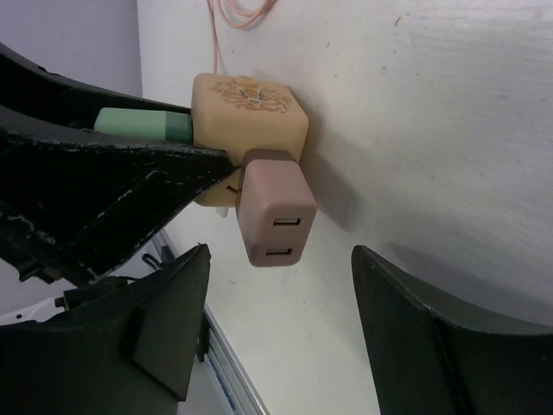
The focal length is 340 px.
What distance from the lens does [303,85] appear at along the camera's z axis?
0.193 meters

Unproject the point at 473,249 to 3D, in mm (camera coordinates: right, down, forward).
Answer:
(68, 13, 121)

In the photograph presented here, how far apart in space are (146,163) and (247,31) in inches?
5.90

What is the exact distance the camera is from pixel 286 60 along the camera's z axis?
205mm

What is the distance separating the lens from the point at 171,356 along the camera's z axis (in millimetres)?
99

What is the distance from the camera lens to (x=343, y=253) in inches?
7.22

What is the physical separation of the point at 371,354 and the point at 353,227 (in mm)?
70

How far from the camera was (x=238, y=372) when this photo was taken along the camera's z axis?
345 millimetres

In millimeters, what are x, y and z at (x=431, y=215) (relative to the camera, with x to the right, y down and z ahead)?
(58, 1, 134)

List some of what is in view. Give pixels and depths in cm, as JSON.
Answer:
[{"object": "pink plug", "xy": [276, 212], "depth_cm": 13.9}]

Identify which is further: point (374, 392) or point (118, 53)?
point (118, 53)

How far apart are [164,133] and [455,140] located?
0.127 m

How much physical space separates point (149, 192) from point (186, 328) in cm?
6.6

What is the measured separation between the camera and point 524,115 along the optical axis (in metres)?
0.102

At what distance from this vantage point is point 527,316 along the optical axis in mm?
108

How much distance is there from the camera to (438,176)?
0.423 ft

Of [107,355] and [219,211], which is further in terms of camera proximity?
[219,211]

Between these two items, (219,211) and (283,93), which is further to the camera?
(219,211)
